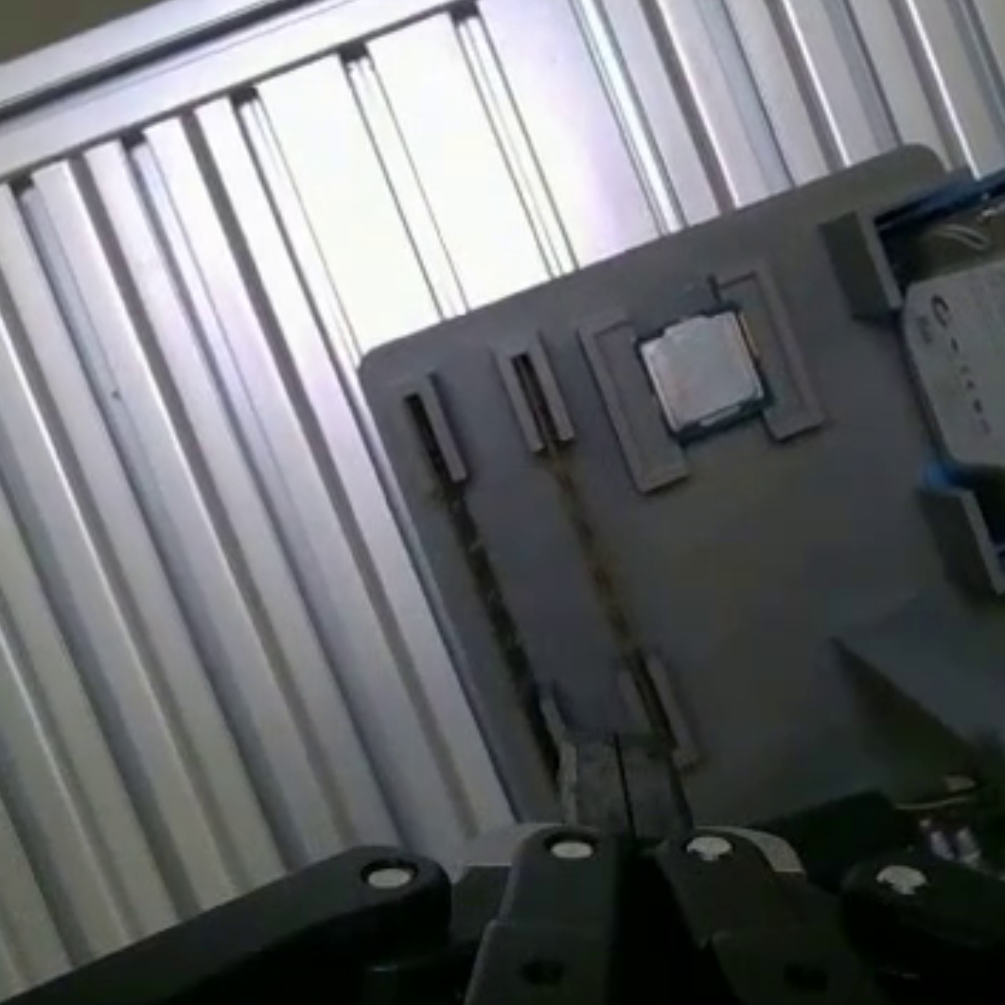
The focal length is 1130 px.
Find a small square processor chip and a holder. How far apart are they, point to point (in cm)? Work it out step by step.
Small square processor chip: pixel (705, 373), depth ~ 35.8 cm
Holder: pixel (762, 580), depth ~ 37.2 cm
Offset across the image ~ 7.1 cm
Depth offset = 37.2 - 35.8 = 1.4 cm
Straight-line distance = sqrt(offset across the image**2 + depth offset**2) = sqrt(7.1**2 + 1.4**2) = 7.2 cm
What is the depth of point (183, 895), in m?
0.378
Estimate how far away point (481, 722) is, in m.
0.381
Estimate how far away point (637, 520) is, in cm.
36.9
